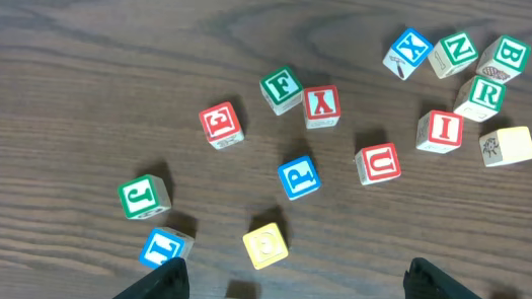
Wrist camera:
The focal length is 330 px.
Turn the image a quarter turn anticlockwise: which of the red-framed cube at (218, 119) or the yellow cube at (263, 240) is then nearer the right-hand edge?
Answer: The yellow cube
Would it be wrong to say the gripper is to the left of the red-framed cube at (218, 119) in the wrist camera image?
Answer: Yes
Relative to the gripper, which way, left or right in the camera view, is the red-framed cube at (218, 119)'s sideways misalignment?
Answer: Left
